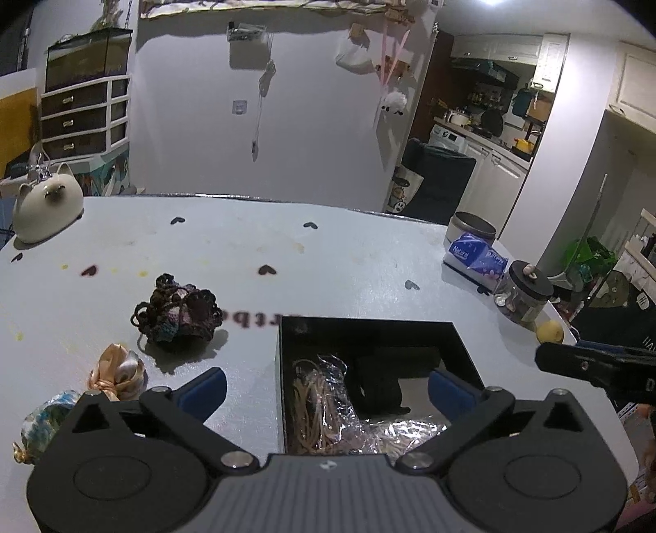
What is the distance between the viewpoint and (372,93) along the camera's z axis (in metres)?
0.976

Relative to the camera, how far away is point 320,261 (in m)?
0.498

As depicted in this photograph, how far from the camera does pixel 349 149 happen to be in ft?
3.728

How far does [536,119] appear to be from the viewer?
154.4 cm

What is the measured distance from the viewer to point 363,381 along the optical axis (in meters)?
0.301

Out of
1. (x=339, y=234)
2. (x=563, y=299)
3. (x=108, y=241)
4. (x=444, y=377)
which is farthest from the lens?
(x=563, y=299)

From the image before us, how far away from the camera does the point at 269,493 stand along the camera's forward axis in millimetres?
51

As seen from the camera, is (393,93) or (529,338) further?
(393,93)

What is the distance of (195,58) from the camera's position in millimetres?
792

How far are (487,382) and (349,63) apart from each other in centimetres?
112.8

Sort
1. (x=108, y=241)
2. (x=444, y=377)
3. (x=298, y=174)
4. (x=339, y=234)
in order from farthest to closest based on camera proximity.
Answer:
(x=298, y=174)
(x=339, y=234)
(x=108, y=241)
(x=444, y=377)

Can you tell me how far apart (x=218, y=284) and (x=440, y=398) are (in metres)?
0.358

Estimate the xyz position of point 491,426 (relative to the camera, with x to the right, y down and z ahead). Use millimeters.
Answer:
(47, 36, 73)

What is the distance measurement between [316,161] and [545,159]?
4.837ft

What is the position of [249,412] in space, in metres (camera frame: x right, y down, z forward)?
(-0.077, 0.113, 0.283)

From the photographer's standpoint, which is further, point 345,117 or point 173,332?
point 345,117

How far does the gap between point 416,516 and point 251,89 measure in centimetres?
124.7

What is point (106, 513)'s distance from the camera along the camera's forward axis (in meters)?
0.035

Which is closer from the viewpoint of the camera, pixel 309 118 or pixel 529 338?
pixel 529 338

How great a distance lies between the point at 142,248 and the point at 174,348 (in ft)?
0.751

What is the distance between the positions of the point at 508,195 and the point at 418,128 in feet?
5.265

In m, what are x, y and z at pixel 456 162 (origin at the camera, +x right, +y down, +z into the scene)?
(0.613, -0.647, 1.248)

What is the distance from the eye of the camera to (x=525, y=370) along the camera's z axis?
0.394 meters
